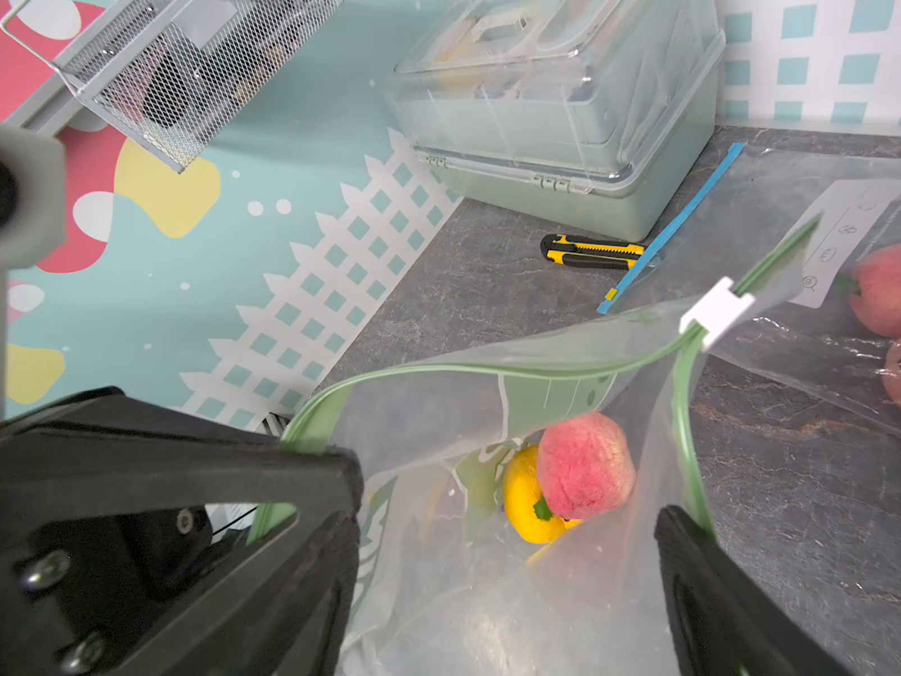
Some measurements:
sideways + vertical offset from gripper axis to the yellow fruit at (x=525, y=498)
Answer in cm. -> 1.4cm to the right, then 16.3cm down
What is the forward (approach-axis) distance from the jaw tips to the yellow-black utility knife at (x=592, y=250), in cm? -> about 41.6cm
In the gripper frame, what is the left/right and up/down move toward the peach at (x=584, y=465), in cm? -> 5.4cm to the right, then 10.8cm down
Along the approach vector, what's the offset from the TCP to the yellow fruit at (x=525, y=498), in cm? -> about 15.3cm
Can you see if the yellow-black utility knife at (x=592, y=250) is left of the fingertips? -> no
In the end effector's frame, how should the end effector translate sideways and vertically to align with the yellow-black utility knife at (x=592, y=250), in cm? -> 10.9cm to the right, then 4.8cm down
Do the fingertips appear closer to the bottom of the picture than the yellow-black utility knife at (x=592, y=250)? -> yes
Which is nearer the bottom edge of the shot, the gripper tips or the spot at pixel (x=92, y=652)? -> the spot at pixel (x=92, y=652)
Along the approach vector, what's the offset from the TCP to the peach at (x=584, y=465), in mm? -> about 132mm
